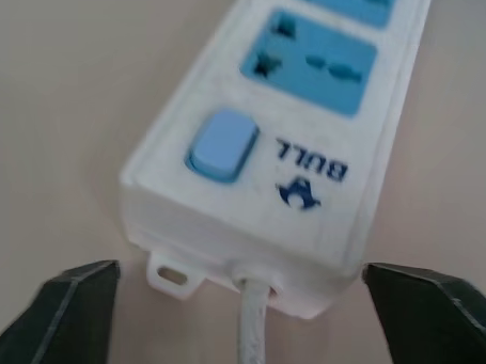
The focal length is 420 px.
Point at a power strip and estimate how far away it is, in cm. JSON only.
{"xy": [253, 179], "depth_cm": 10.5}
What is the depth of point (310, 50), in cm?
13.0
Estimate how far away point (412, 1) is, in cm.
15.6
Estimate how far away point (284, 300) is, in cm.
11.5
